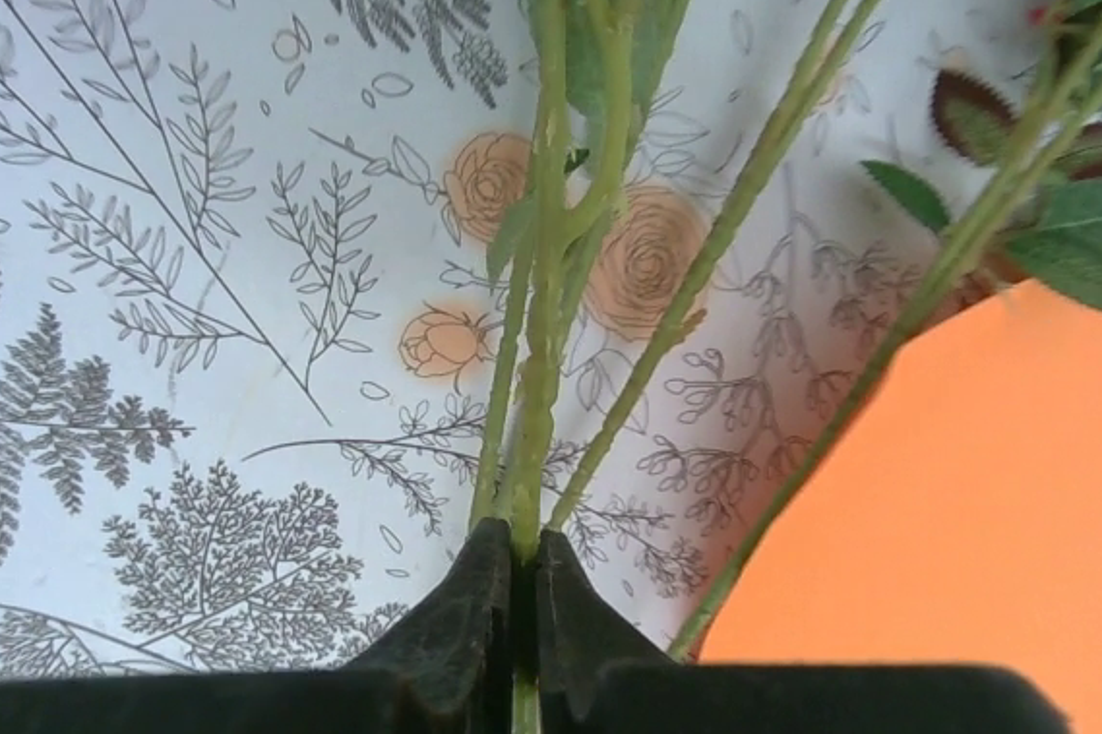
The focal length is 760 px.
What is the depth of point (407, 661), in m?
0.082
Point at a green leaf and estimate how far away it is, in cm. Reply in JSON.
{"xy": [905, 186], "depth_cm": 20.2}
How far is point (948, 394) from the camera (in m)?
0.227
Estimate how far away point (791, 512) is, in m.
0.223
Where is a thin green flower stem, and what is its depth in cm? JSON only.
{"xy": [806, 86], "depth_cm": 19.1}
